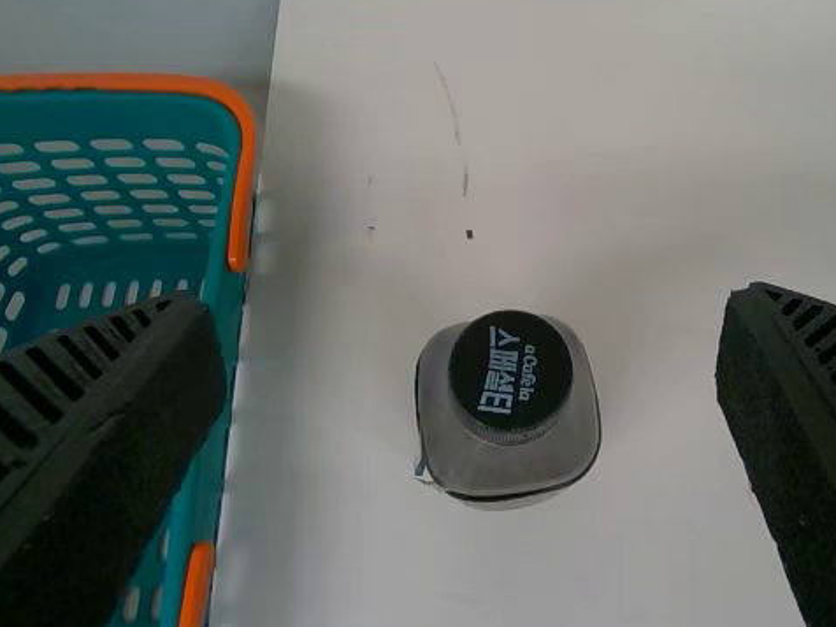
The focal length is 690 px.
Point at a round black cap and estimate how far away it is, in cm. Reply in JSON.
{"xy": [511, 362], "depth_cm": 21.0}
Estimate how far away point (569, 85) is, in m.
0.453
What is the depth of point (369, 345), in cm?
38.0
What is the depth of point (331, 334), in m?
0.381
